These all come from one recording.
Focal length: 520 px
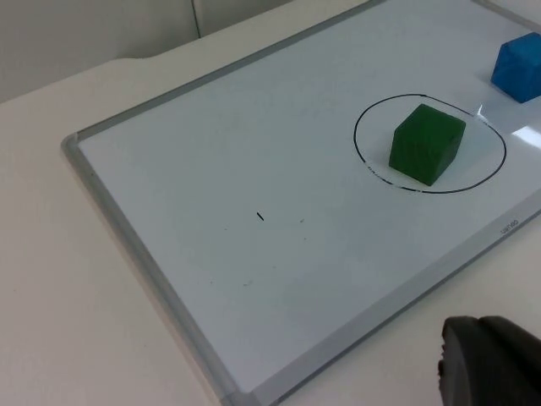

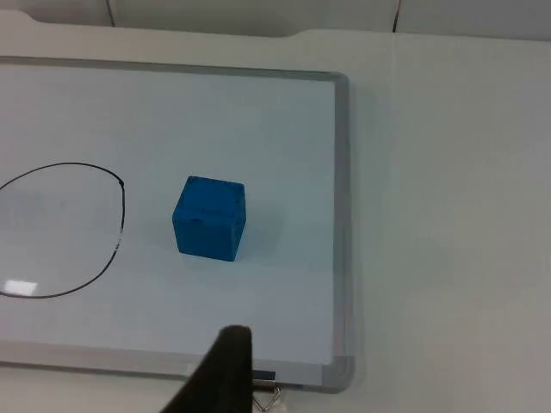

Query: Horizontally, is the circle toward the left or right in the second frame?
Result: left
